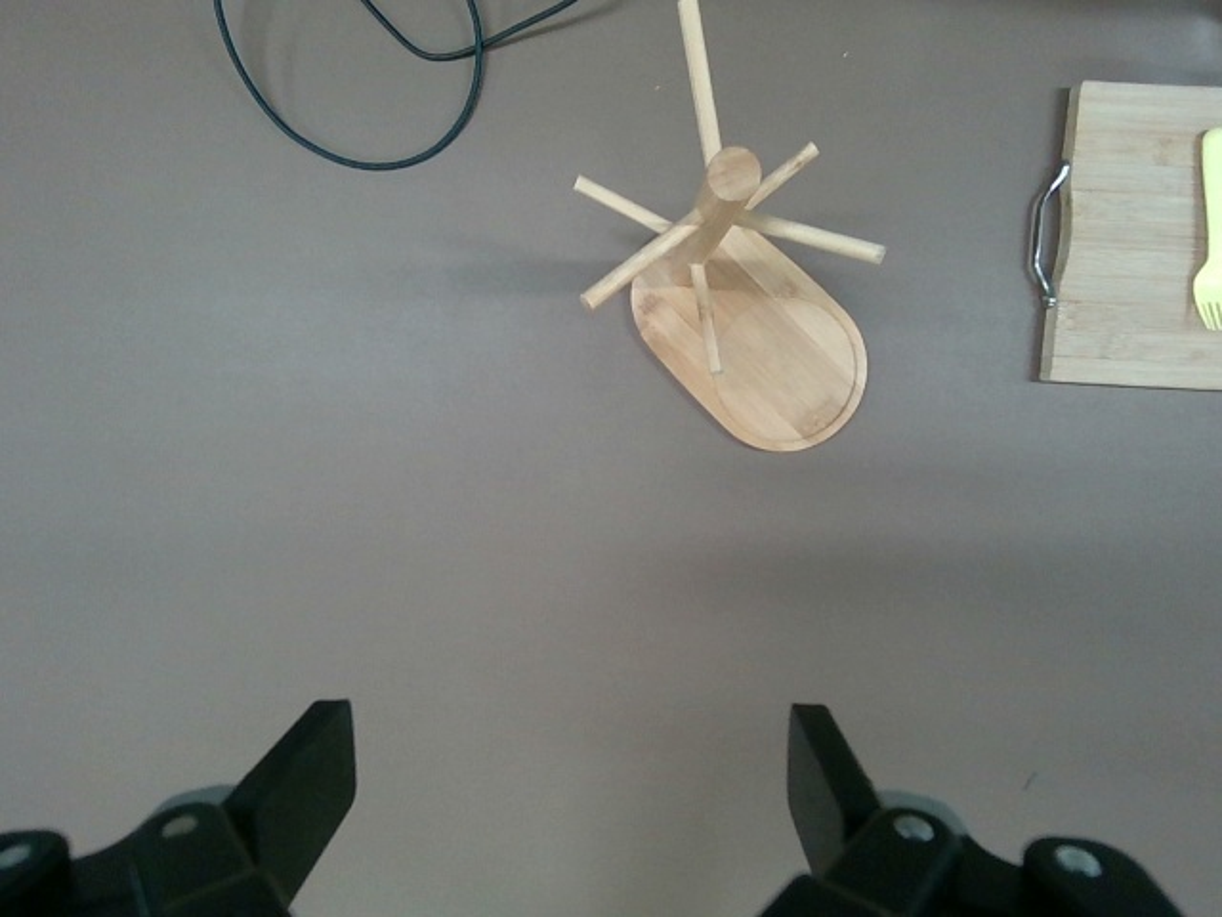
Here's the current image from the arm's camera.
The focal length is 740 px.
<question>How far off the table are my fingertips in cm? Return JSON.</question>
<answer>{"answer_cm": 48}</answer>
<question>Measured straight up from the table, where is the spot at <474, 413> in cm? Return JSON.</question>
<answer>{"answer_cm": 0}</answer>
